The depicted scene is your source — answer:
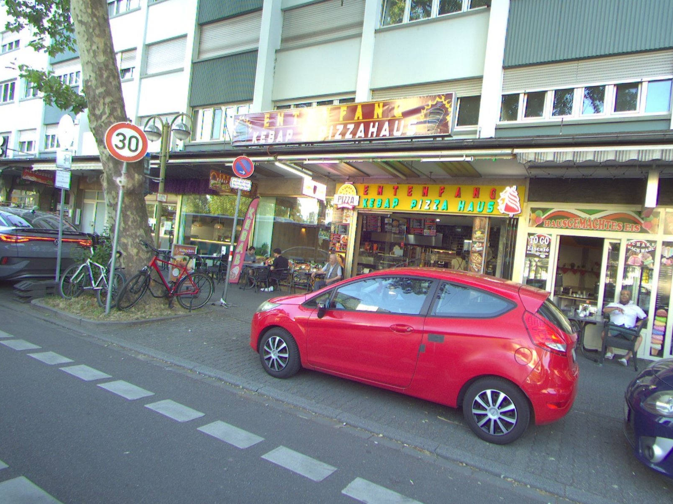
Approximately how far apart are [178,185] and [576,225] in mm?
12766

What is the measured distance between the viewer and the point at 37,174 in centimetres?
1900

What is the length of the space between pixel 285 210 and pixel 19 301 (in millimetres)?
7583

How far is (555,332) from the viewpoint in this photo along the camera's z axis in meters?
3.58

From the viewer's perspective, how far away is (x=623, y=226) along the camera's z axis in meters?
7.86

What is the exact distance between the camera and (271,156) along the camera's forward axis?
10137 millimetres

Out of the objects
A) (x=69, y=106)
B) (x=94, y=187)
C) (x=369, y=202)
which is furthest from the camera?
(x=94, y=187)

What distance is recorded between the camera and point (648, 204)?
6538mm

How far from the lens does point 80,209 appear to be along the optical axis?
19478mm

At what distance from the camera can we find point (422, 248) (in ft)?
52.1

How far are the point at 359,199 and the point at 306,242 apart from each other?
14.0 ft

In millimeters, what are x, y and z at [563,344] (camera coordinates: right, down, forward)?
(2010, 788, 3526)

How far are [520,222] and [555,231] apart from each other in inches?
29.1

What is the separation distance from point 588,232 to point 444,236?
7.74 meters

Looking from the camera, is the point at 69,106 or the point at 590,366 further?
the point at 69,106

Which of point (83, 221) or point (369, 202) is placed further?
point (83, 221)

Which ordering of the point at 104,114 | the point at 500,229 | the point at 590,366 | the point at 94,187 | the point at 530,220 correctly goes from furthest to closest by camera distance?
the point at 94,187 > the point at 500,229 > the point at 530,220 > the point at 104,114 > the point at 590,366

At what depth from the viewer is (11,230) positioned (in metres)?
8.25

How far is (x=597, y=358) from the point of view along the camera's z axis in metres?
7.24

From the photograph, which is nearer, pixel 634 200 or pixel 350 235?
pixel 634 200

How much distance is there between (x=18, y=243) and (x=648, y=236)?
12.0 meters

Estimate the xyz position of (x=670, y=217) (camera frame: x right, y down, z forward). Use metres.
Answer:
(6.30, -0.63, 7.45)

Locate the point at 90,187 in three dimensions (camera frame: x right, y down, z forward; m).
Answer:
(-10.63, -2.71, 18.88)
